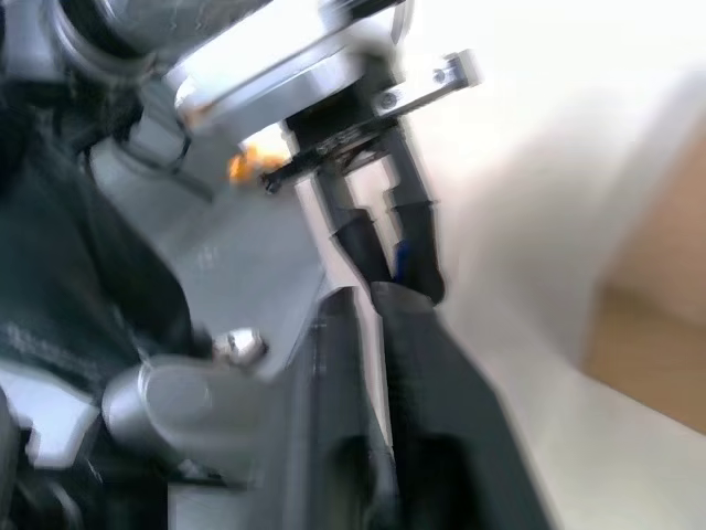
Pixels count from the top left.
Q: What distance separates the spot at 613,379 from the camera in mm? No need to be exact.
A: 153
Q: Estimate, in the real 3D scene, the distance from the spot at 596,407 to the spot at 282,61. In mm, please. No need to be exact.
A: 157
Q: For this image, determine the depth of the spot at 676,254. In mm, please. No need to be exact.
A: 122
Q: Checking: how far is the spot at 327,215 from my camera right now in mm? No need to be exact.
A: 191
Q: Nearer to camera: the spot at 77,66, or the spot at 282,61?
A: spot at 282,61
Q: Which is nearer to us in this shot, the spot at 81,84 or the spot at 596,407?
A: spot at 596,407
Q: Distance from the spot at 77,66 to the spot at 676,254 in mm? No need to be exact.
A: 314
